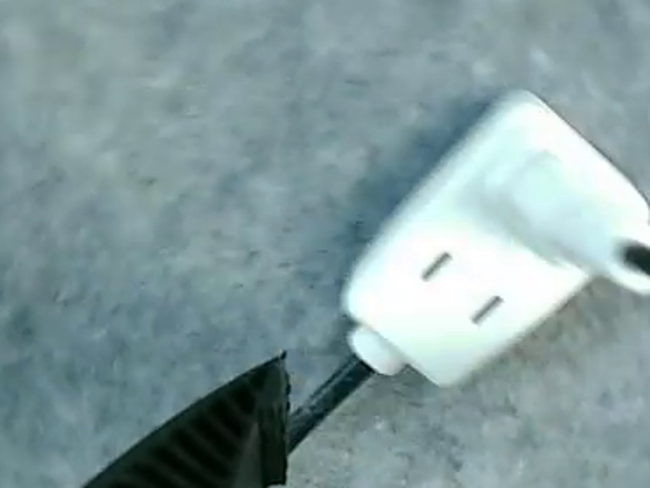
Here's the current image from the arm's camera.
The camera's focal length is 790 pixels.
Operator: Please estimate how far the point at x=332, y=411 lies from the white two-slot socket located at x=495, y=240. Report lengths in inches. Return JSON.
Robot: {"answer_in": 2.5}
Operator: How much distance separates the camera from the white two-slot socket located at x=495, y=240 in inches? Return JSON.
Robot: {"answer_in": 6.4}
Operator: Which sits in front relative to the camera, the point at x=596, y=147 or the point at x=199, y=471? Return JSON.
Robot: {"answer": "point at x=199, y=471"}
Operator: how far away is the point at x=212, y=205 from the camera in this shot
Report lengths in inches. Return JSON.
Robot: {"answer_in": 7.2}
Operator: Is the separation between the point at x=332, y=411 and the camera under 18 in? Return JSON.
Robot: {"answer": true}
